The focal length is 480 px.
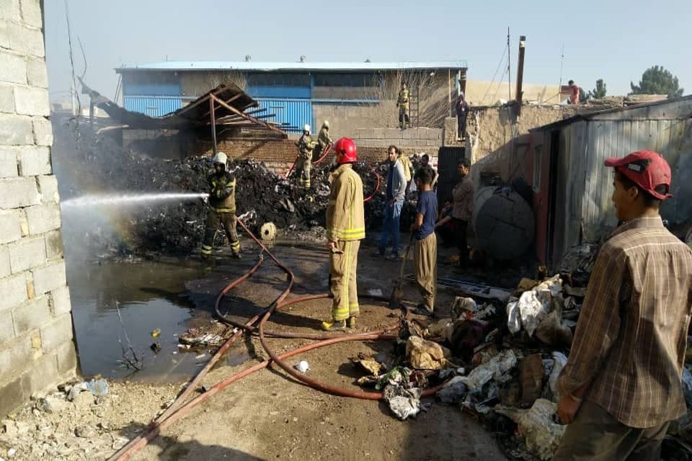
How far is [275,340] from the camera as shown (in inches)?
215

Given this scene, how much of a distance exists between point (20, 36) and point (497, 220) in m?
7.04

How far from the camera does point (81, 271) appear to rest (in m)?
8.53

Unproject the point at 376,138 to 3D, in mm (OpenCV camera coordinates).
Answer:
(1127, -3446, 17844)

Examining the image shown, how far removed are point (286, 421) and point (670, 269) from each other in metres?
2.96

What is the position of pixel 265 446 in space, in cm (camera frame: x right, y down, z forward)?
(-59, 159, 352)

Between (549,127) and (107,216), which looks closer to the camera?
(549,127)

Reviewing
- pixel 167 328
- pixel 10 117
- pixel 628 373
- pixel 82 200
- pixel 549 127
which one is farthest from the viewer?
pixel 82 200

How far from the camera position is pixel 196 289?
7574mm

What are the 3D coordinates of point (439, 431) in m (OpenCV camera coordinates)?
(0.73, 1.57, 3.75)

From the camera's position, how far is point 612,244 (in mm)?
1980

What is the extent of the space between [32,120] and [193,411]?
283 cm

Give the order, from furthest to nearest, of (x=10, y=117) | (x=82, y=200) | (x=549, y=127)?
(x=82, y=200) → (x=549, y=127) → (x=10, y=117)

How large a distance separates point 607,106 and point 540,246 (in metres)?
8.77

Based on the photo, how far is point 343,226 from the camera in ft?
18.0

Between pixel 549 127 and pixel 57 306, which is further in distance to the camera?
pixel 549 127

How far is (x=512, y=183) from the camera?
10.0m

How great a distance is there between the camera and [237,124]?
16.8 metres

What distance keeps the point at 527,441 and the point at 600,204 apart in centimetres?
428

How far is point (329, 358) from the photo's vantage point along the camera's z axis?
501 cm

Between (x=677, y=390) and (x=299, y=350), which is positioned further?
(x=299, y=350)

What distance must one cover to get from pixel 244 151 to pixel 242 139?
45 cm

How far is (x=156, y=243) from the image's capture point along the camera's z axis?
10.4 meters
